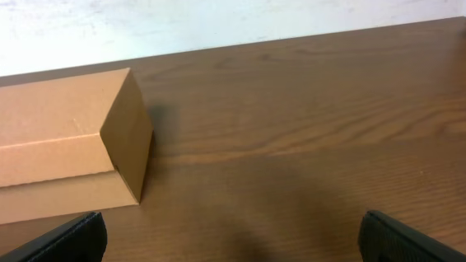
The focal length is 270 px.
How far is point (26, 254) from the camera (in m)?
0.063
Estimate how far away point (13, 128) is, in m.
0.246
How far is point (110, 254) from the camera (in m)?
0.255
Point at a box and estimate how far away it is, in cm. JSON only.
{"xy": [62, 130], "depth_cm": 23.3}
